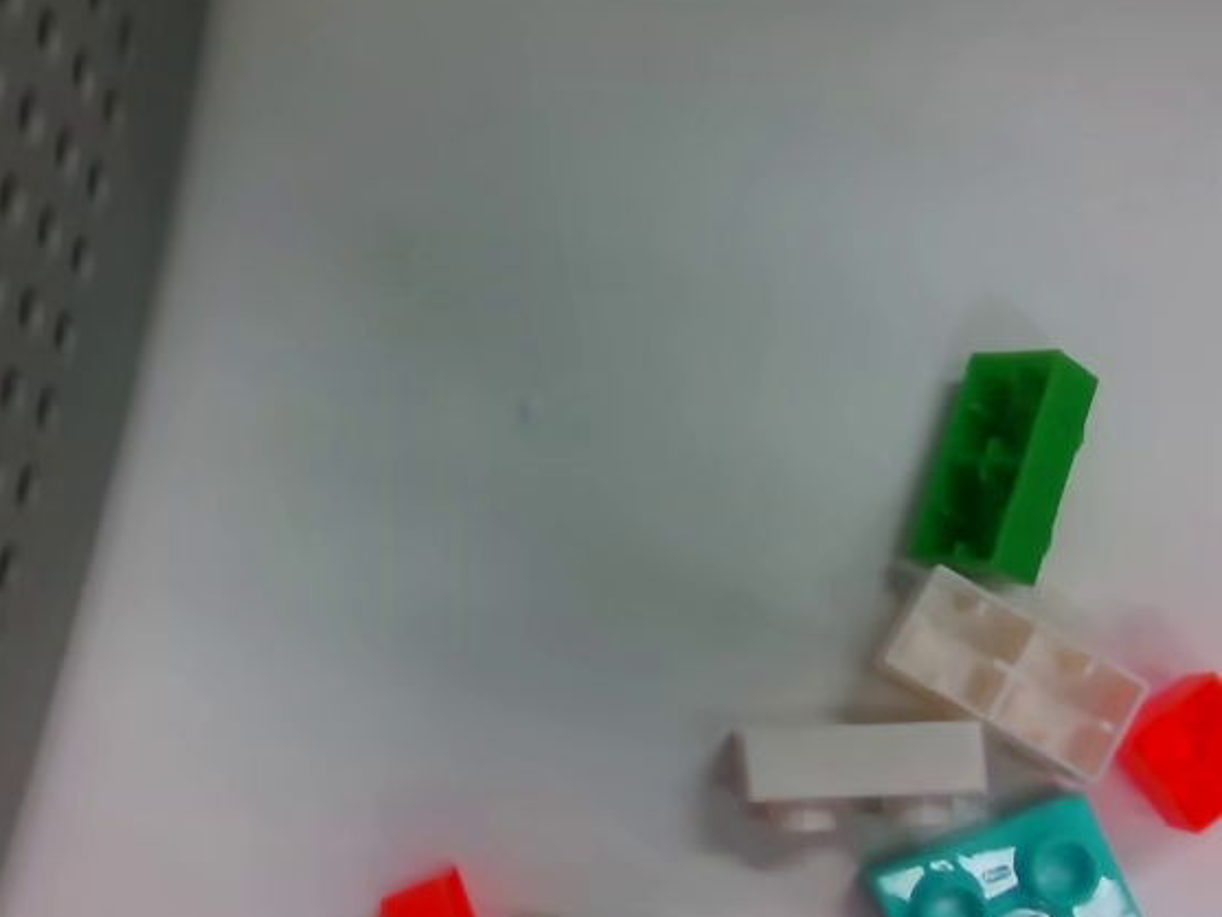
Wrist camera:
How far off is the green block seen at [1003, 468] from whoever took this picture? (Unit: m) Tell me briefly.
=> I'd say 0.187 m.
What's the biggest dimension of the green block seen at [1003, 468]? (Unit: m) Tell me briefly.
=> About 0.032 m.
